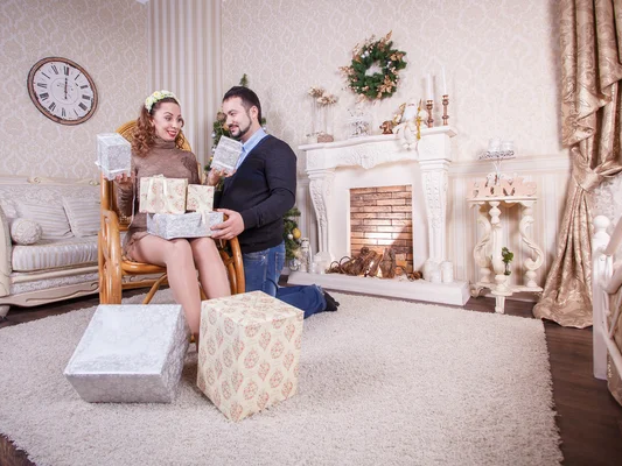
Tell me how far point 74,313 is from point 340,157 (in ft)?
7.61

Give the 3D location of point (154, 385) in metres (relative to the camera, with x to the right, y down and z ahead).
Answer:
(-0.50, 0.48, 1.17)

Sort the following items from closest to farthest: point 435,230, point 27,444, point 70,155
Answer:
point 27,444, point 435,230, point 70,155

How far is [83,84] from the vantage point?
154 inches

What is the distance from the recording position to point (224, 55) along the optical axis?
4.37 m

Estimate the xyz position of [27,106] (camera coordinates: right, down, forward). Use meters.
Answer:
(-2.74, -1.22, 3.52)

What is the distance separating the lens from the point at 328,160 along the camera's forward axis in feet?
10.8

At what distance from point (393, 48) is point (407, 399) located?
9.49 ft

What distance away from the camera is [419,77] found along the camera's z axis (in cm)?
308

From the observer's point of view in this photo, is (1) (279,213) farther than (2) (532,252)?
No

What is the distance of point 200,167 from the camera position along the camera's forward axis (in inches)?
81.0

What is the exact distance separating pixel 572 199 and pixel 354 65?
2024 millimetres

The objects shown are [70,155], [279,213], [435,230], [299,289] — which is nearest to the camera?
[279,213]

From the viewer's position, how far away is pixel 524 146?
2683 mm

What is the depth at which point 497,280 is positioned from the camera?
2.44 m

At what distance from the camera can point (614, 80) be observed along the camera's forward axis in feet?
7.19

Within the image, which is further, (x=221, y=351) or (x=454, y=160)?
(x=454, y=160)

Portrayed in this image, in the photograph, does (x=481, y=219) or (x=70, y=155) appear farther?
(x=70, y=155)

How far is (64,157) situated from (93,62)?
1.15 meters

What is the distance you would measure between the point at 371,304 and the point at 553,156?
161cm

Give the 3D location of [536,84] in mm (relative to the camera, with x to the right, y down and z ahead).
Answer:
(1575, -1041, 2626)

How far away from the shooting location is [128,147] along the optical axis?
1.44 metres

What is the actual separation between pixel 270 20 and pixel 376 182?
87.1 inches
